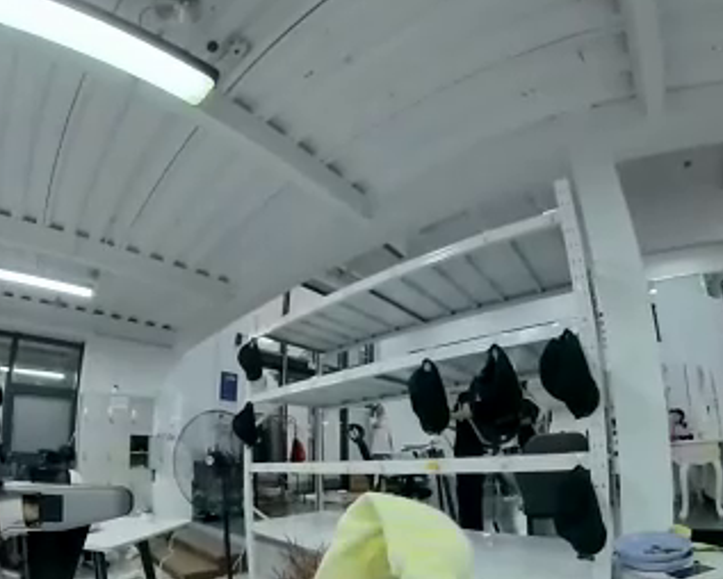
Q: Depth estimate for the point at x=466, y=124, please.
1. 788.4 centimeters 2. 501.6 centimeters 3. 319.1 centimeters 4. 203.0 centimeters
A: 4.
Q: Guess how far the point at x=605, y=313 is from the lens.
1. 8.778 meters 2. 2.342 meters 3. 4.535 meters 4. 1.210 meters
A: 4.
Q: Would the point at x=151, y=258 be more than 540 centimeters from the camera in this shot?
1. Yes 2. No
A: 2.
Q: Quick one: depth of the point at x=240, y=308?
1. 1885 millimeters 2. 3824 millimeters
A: 2.
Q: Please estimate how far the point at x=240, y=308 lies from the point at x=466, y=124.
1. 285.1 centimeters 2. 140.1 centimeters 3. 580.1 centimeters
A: 1.
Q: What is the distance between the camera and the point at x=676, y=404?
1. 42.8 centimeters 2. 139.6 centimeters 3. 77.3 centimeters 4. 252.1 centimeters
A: 4.
